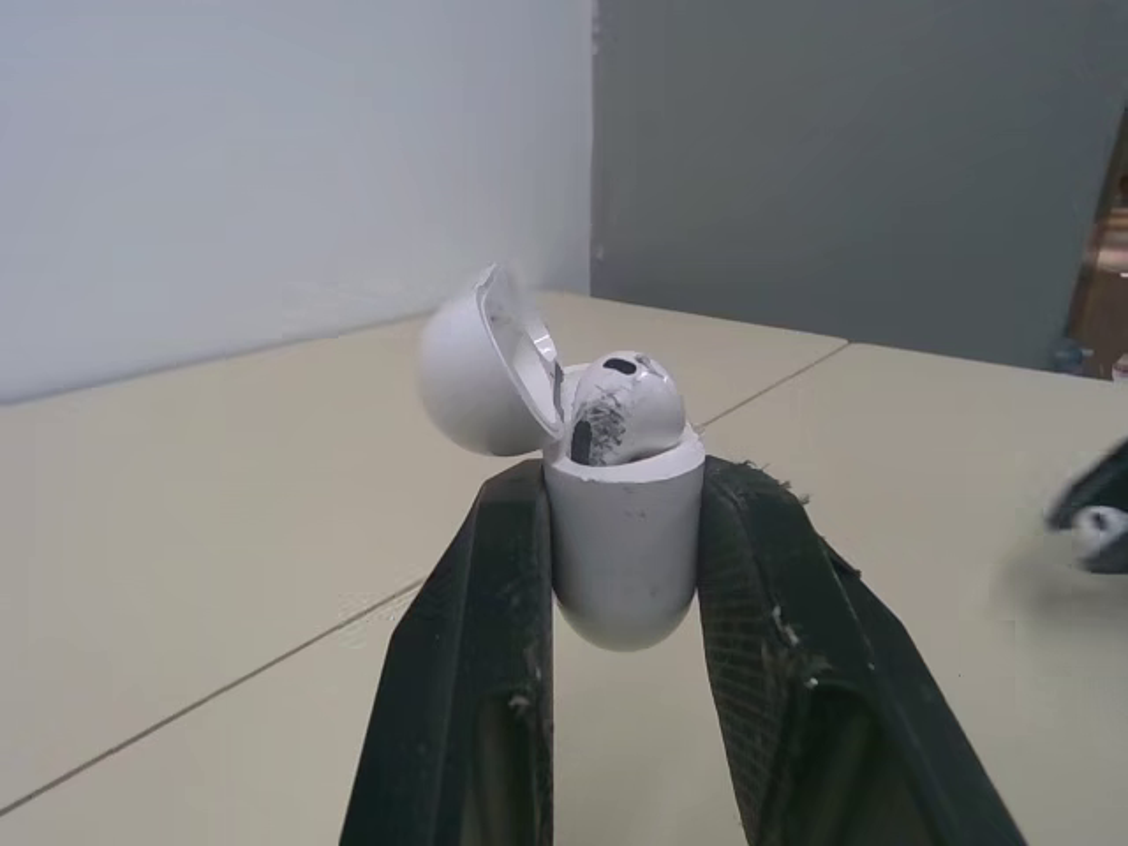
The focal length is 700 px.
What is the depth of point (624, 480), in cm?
7.7
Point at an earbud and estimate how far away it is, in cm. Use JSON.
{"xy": [628, 409], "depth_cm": 8.0}
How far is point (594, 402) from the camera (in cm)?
8.0
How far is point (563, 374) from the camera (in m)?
0.085
